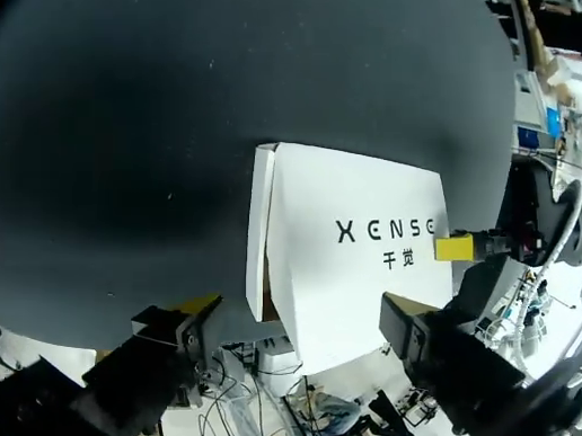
Question: Tell me how far it is between point (149, 294) and the printed lid at (350, 264). Use a full sentence.
Answer: The actual distance between point (149, 294) and the printed lid at (350, 264) is close to 177 millimeters.

Question: Tell me how far it is between point (316, 249) and point (195, 53). Use a full sentence.
Answer: The actual distance between point (316, 249) and point (195, 53) is close to 167 millimeters.

Question: Tell me how far it is between point (120, 91) and point (502, 174). Use a full sentence.
Answer: The actual distance between point (120, 91) and point (502, 174) is close to 731 millimeters.

Question: Tell me how far it is between point (232, 383) and point (342, 15). Use a full sentence.
Answer: The actual distance between point (232, 383) and point (342, 15) is close to 1224 millimeters.

Question: Verify: the printed lid at (350, 264) has smaller depth from the camera than point (502, 174). (Y/N)
Answer: Y

Question: What's the range from the camera to point (120, 91)? Use a full sentence.
Answer: Along the camera's viewing axis, point (120, 91) is 123 millimeters out.

Question: When you look at this picture and think about how far things are from the camera, which would you say is nearer, point (232, 383) or point (195, 53)? Use a full sentence.
Answer: Between point (232, 383) and point (195, 53), the lens is nearest to point (195, 53).

